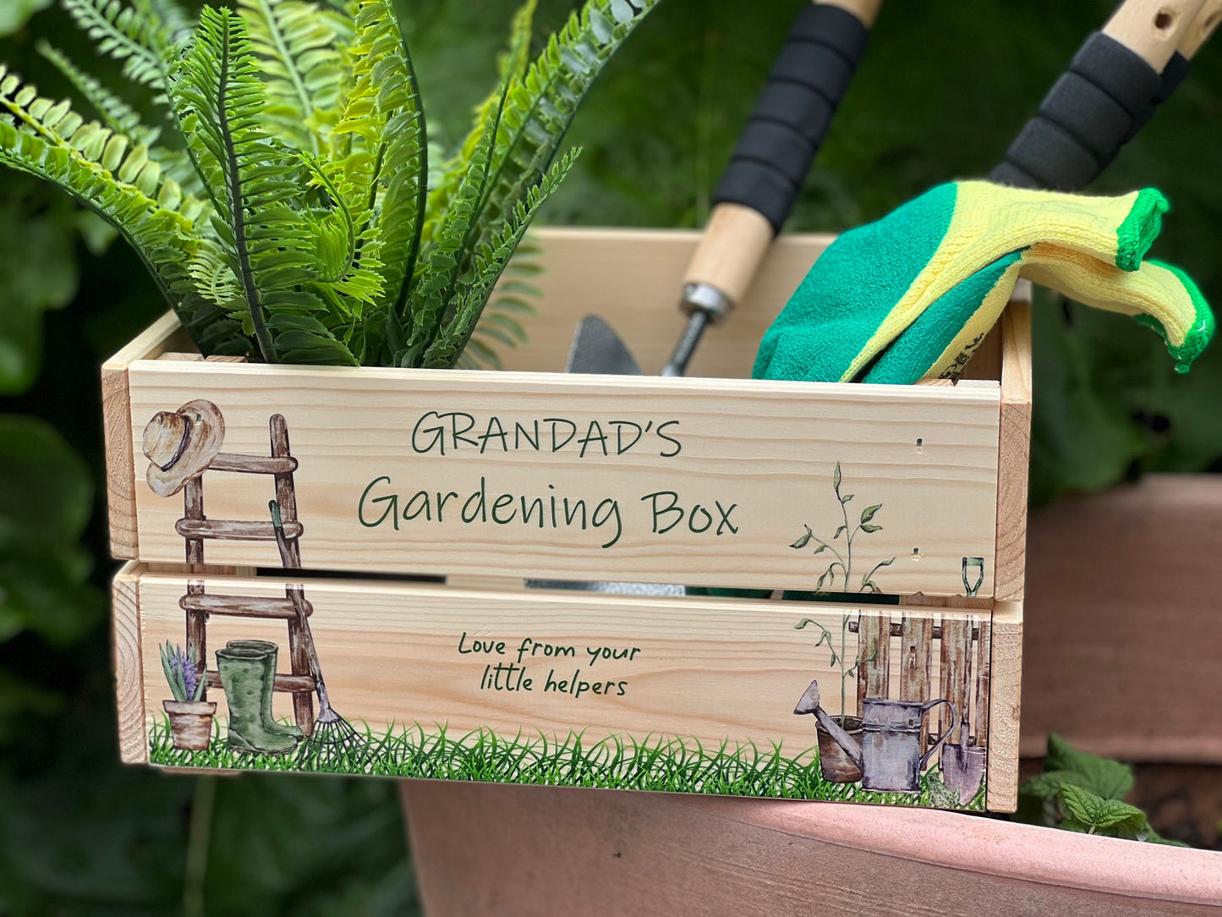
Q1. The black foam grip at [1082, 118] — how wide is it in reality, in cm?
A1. 3.4 cm

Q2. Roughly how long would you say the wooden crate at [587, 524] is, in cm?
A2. 30.9 cm

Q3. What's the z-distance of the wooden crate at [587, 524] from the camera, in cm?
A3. 60.6 cm

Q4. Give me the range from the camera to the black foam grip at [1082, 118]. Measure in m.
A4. 0.674 m

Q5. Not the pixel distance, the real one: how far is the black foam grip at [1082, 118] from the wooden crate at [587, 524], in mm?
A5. 250 mm

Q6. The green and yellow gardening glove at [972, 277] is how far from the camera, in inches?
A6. 24.2 in

